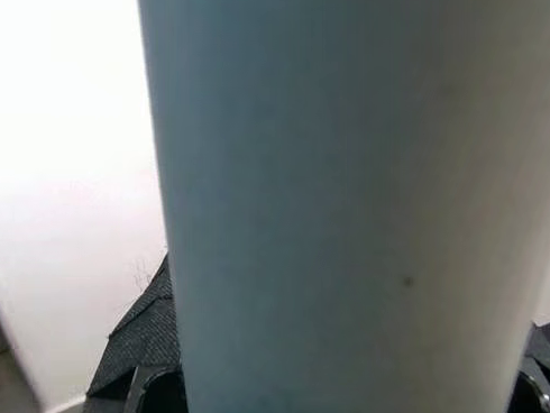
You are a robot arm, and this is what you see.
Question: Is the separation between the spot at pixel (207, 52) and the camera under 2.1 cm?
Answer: nope

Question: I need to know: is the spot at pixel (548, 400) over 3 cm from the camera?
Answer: yep

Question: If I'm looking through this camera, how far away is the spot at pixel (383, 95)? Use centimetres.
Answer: 5 cm

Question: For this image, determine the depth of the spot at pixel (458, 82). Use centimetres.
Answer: 5 cm

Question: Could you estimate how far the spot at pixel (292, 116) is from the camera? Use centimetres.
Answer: 5 cm

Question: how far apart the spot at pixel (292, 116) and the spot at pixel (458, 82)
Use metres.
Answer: 0.02 m

